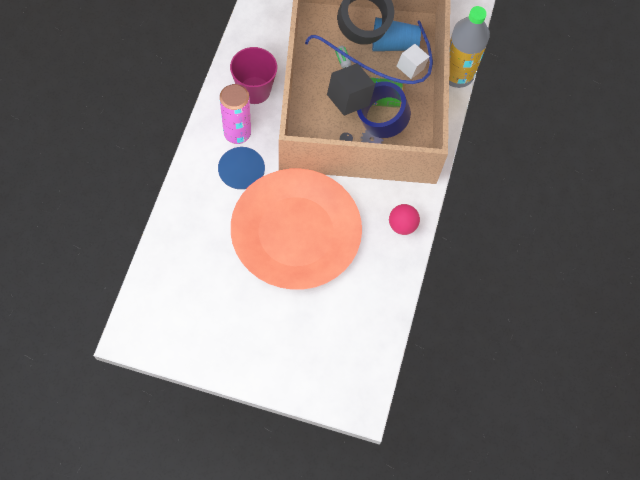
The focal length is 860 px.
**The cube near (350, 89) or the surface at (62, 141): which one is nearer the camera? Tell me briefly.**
The cube near (350, 89) is closer to the camera.

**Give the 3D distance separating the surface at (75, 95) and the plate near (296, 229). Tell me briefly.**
It comes to 4.3ft.

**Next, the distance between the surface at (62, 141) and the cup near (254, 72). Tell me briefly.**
Straight line: 3.5ft.

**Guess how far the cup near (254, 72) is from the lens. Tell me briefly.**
I'd estimate 5.5ft.

